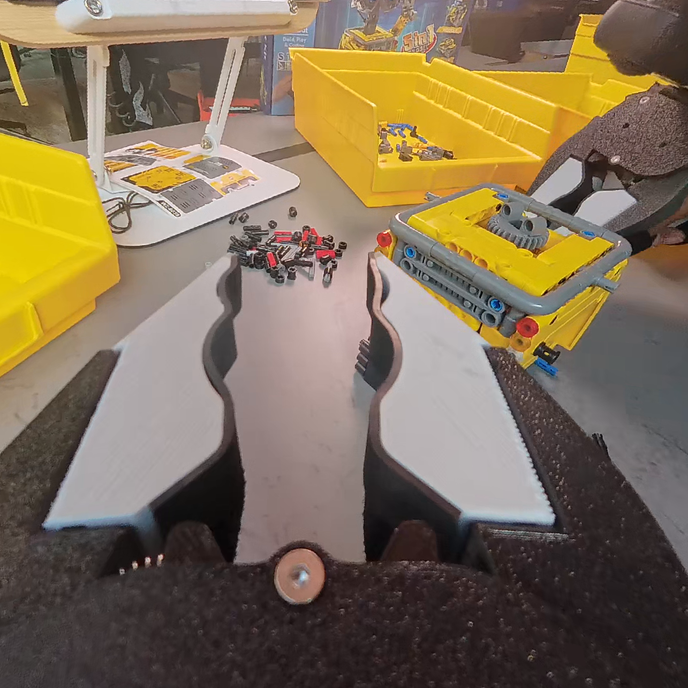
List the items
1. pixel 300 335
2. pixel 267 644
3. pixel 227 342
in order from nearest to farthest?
pixel 267 644
pixel 227 342
pixel 300 335

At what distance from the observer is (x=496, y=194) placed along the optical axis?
0.24 m

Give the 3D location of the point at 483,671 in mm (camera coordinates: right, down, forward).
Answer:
(14, 33, 50)

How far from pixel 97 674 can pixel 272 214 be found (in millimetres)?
400

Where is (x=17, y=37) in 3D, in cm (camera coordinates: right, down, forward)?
(-19.5, -18.4, 22.5)

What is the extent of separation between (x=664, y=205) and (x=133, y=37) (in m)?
0.37

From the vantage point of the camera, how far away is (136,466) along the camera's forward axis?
0.07m

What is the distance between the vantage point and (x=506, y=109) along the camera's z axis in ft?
1.63

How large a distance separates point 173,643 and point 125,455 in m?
0.03

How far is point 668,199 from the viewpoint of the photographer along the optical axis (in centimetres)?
26.7

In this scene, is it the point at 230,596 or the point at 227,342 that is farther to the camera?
the point at 227,342

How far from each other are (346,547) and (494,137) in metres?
0.49

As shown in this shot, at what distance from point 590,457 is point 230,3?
1.290 ft

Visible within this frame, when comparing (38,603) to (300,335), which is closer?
(38,603)

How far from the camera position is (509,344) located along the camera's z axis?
0.639 ft

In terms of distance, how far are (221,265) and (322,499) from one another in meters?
0.14

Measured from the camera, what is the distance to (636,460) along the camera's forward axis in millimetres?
258

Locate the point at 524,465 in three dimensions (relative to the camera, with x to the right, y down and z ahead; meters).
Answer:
(0.029, 0.019, 0.075)

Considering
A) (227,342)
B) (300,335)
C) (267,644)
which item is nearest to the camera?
(267,644)

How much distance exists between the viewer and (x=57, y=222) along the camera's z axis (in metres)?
0.25

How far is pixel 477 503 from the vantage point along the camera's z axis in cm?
6.9

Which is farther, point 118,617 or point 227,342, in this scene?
point 227,342

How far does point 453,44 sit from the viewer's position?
668 mm
